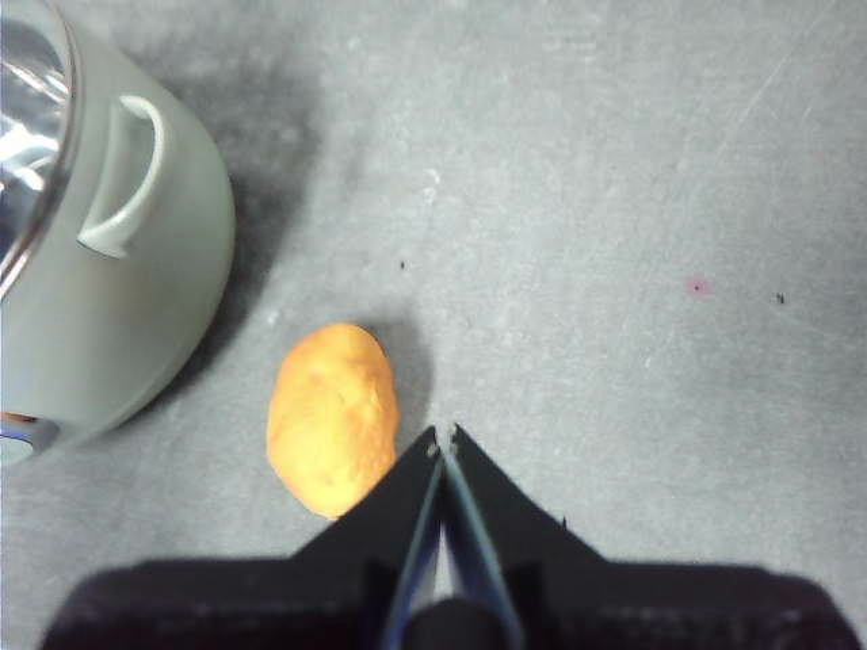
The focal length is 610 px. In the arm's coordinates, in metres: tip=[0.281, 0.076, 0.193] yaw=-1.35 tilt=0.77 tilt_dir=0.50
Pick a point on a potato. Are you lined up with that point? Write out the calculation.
Potato: pixel (335, 419)
Spot straight below the gripper: (537, 503)
Offset right in the image ≈ -0.086 m
Offset up in the image ≈ 0.035 m
Image right, in the arm's axes = (cos(yaw), sin(yaw)) = (cos(-1.35), sin(-1.35)) = (0.219, -0.976)
Image up, in the arm's axes = (-sin(yaw), cos(yaw)) = (0.976, 0.219)
Move = offset right × image right + offset up × image up = -0.086 × (0.219, -0.976) + 0.035 × (0.976, 0.219) = (0.015, 0.092) m
Target = tip + move = (0.281, 0.076) + (0.015, 0.092) = (0.296, 0.168) m
Distance to move = √(0.015² + 0.092²) = 0.093 m
Lined up (within 0.02 m)? 0.093 ≥ 0.02, so no
